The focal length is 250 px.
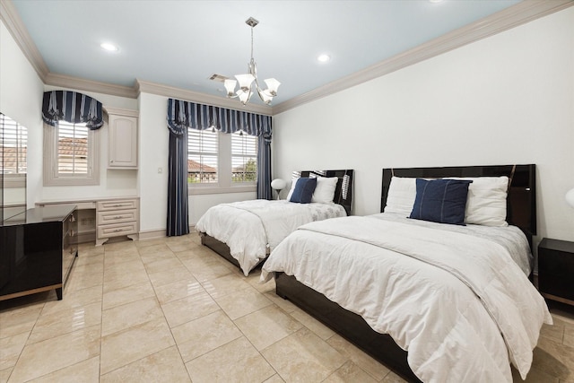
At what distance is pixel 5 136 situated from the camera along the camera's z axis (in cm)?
236

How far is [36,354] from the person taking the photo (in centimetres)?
160

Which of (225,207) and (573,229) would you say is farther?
(225,207)

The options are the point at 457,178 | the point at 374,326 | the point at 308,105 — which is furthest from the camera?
the point at 308,105

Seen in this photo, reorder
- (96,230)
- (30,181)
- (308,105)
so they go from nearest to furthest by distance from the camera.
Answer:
(30,181) < (96,230) < (308,105)

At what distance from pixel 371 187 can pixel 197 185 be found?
332 cm

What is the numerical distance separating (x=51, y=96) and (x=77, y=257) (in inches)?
99.6

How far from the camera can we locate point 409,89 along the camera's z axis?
332 centimetres

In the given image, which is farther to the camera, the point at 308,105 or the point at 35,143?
the point at 308,105

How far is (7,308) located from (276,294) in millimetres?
2323

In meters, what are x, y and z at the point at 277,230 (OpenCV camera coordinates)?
(-0.11, 0.47, 2.99)

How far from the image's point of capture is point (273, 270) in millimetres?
2230

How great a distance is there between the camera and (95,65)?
3607 mm

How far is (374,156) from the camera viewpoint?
376 cm

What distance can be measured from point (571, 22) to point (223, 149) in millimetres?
4981

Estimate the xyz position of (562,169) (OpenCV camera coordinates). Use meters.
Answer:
(2.50, -0.19, 2.26)

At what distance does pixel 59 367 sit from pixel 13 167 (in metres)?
2.19

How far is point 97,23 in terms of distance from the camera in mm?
2643

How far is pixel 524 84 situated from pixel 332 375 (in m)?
3.11

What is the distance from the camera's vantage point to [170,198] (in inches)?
179

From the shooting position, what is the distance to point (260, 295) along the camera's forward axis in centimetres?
239

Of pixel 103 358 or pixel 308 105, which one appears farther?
pixel 308 105

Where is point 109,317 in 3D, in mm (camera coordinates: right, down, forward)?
(-1448, 1026, 2039)
